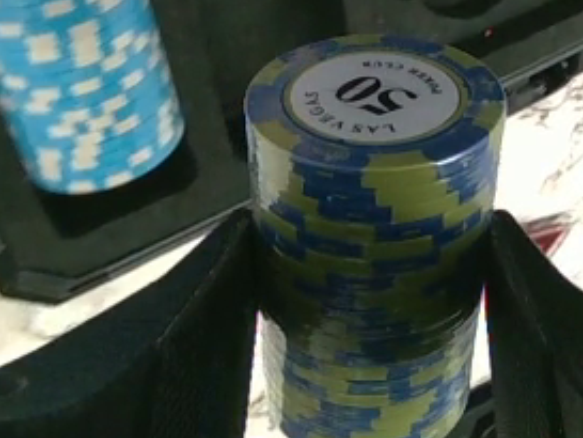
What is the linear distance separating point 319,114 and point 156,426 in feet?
0.183

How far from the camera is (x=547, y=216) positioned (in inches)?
17.53

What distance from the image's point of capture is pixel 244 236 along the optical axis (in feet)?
0.442

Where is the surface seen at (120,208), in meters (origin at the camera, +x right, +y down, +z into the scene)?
(-0.046, -0.004, 0.239)

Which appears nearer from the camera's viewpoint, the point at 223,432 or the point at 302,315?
the point at 223,432

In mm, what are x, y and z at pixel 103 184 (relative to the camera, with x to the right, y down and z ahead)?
(-44, -9, 208)

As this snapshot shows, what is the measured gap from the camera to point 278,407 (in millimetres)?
156

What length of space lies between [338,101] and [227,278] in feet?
0.102

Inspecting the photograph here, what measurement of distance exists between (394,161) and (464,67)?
2.8 centimetres

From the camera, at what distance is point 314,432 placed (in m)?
0.150

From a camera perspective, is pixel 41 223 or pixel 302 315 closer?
pixel 302 315

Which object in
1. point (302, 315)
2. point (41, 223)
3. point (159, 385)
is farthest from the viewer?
point (41, 223)

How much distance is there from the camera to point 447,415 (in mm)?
152

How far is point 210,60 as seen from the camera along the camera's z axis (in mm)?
238

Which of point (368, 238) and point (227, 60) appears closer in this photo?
point (368, 238)

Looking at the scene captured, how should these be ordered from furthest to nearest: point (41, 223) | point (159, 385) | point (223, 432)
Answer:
point (41, 223) → point (223, 432) → point (159, 385)

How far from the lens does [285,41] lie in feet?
0.817

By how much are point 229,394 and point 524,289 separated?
40mm

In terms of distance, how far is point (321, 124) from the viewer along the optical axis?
0.120 m

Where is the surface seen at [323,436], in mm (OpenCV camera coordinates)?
(6, 37, 150)

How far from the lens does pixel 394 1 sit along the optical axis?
0.253 metres

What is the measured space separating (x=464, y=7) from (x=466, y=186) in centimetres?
17.6
